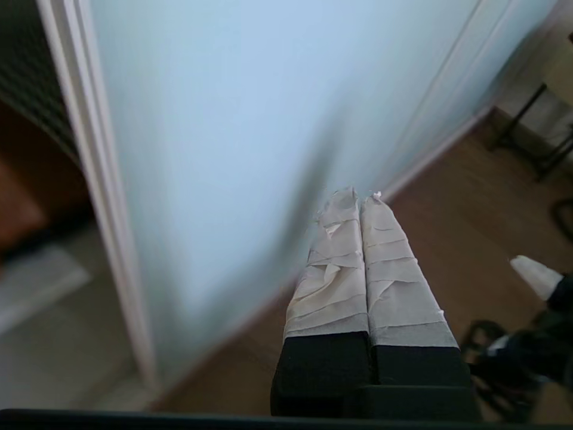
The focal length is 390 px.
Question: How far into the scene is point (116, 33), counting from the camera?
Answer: about 0.287 m

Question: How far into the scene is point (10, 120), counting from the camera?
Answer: about 0.573 m

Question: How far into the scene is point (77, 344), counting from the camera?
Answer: about 0.936 m

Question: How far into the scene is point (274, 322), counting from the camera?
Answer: about 1.191 m

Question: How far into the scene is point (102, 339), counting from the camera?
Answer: about 0.957 m

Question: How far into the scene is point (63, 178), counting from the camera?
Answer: about 0.564 m

